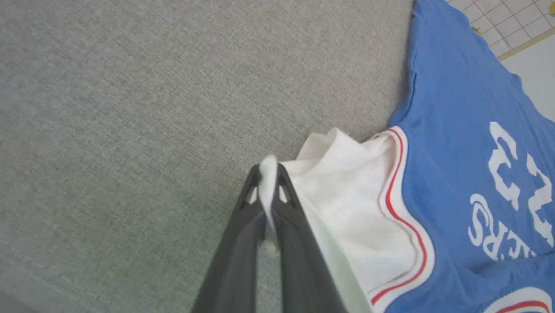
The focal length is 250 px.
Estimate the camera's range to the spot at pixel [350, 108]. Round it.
Approx. 17cm
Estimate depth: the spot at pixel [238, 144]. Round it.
Approx. 13cm
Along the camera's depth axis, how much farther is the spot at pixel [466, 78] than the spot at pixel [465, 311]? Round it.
Approx. 12cm
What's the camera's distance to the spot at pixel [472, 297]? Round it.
Approx. 15cm
